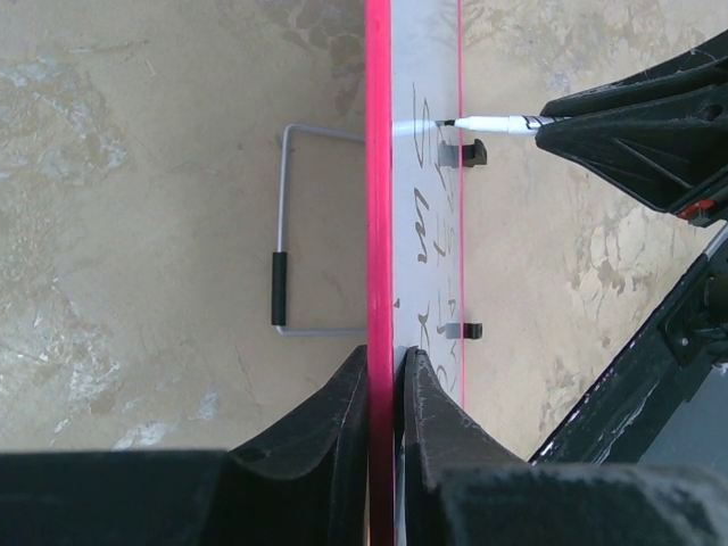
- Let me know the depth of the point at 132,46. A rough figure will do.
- Roughly 33 centimetres from the viewpoint.
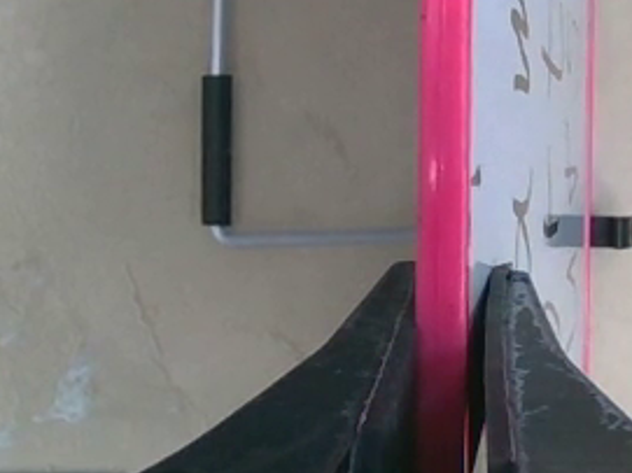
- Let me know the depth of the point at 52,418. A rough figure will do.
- Roughly 36 centimetres from the viewpoint.
